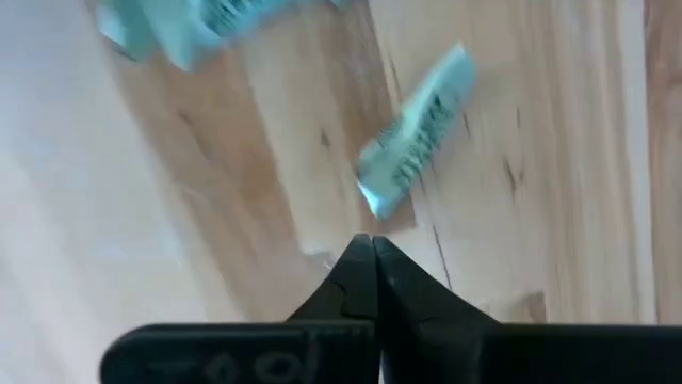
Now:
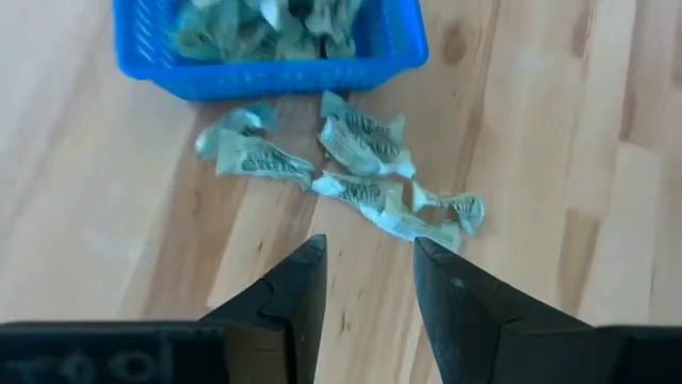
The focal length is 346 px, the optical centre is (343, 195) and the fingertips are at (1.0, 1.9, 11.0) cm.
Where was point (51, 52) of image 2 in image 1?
out of view
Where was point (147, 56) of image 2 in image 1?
out of view
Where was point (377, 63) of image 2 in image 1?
out of view
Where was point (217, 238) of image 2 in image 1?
[258, 166]
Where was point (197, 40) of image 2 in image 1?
out of view
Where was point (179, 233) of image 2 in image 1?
[204, 189]
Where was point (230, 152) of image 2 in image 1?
[172, 10]
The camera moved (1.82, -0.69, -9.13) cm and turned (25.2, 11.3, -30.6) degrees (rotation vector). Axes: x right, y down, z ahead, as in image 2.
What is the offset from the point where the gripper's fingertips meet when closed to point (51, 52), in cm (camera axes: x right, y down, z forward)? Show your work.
In image 1: out of view, so can't triangulate
Depth by eye ~ 19.5 cm
Right of the camera ~ -16.7 cm
Down from the camera ~ -8.1 cm
From the fingertips = (right, down, depth) - fingertips = (-16.7, -8.1, 19.5) - (1.0, 1.9, 11.0) = (-17.7, -10.0, 8.5) cm
If I closed now, would that point be between the fingertips? no
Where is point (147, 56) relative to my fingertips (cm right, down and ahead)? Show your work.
In image 1: out of view, so can't triangulate
Depth by eye ~ 16.8 cm
Right of the camera = (x - centre x) * depth / focal length = (147 - 343) * 16.8 / 346 = -9.5 cm
Down from the camera = (y - centre y) * depth / focal length = (56 - 195) * 16.8 / 346 = -6.7 cm
From the fingertips = (right, down, depth) - fingertips = (-9.5, -6.7, 16.8) - (1.0, 1.9, 11.0) = (-10.5, -8.6, 5.8) cm
If I closed now, would that point be between the fingertips? no
